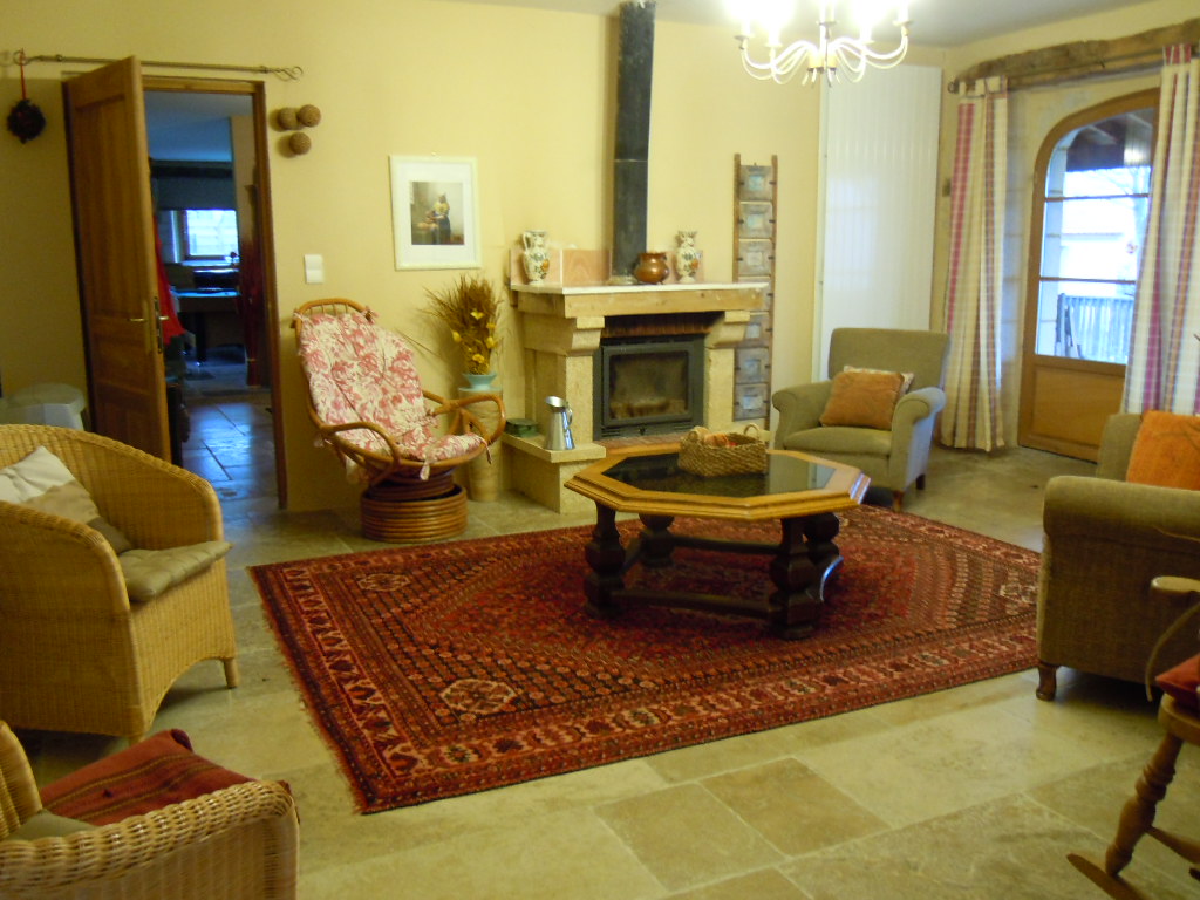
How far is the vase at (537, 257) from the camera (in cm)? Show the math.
Edge pixels: (534, 230), (535, 284)
Physical size ≈ 28.8 cm
Size in the image = √((535 − 534)² + (284 − 230)²) = 54 px
Focal length ≈ 1040 px
Distance from the camera = focal length × physical size ÷ size in the image = 1040 × 28.8 ÷ 54 = 554.7 cm
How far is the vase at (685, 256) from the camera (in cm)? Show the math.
Edge pixels: (686, 230), (686, 283)
Physical size ≈ 29.7 cm
Size in the image = 283 − 230 = 53 px
Distance from the camera = focal length × physical size ÷ size in the image = 1040 × 29.7 ÷ 53 = 582.8 cm
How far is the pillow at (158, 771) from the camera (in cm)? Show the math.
Edge pixels: (40, 794), (250, 779)
Physical size ≈ 34.0 cm
Size in the image = √((250 − 40)² + (794 − 779)²) = 211 px
Distance from the camera = focal length × physical size ÷ size in the image = 1040 × 34.0 ÷ 211 = 167.6 cm
